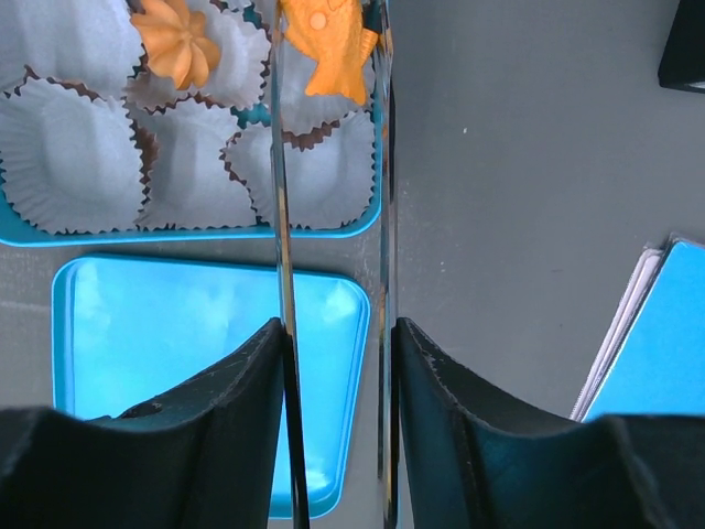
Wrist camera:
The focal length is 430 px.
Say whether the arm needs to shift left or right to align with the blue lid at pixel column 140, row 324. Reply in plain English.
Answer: Relative to the end effector, the blue lid at pixel column 140, row 324 falls on the left.
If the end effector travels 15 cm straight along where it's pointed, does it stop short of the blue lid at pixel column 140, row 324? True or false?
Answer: False
